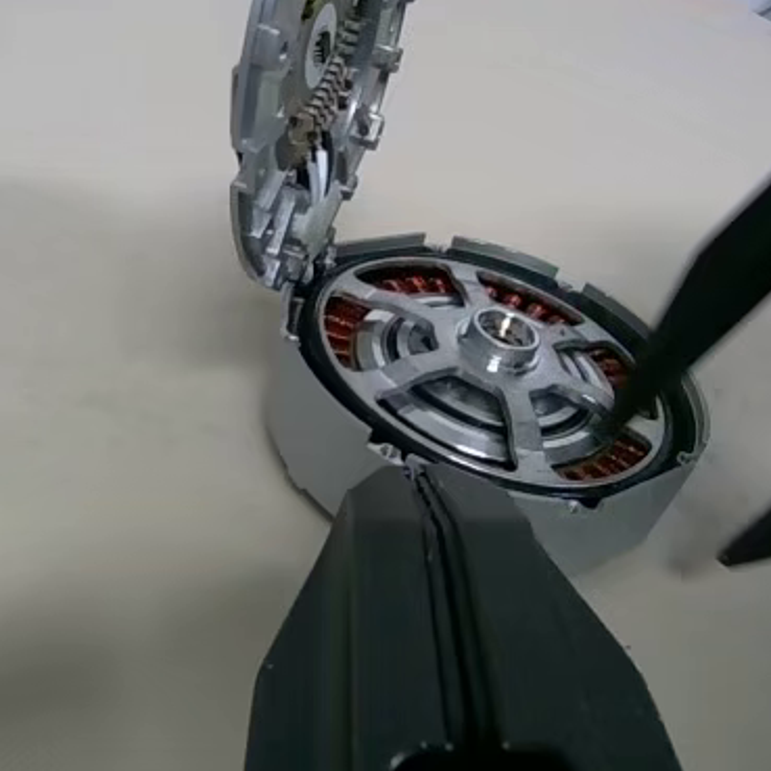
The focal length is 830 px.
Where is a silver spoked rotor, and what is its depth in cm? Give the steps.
Position in the image: (498, 375)
Endpoints: (315, 310), (670, 435)
Size in pixels = sqrt((670 - 315)^2 + (435 - 310)^2) = 376 px
Real size ≈ 8.0 cm
Depth = focal length * real size / size in pixels = 830 * 8.0 / 376 = 17.7 cm
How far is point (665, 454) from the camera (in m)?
0.171
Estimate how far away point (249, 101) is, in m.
0.121
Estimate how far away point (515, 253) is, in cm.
21.2
